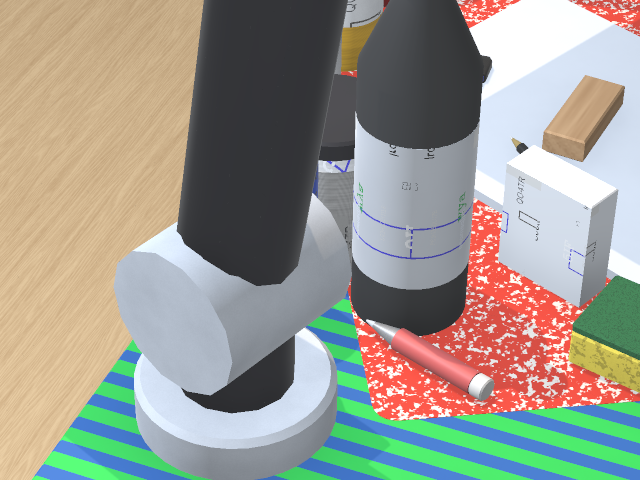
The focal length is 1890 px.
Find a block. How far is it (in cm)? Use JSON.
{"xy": [583, 118], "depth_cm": 137.0}
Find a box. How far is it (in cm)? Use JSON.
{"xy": [557, 225], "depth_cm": 122.4}
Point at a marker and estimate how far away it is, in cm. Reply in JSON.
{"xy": [436, 360], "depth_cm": 118.6}
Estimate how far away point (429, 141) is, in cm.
112.6
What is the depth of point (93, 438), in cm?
114.9
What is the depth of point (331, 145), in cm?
120.5
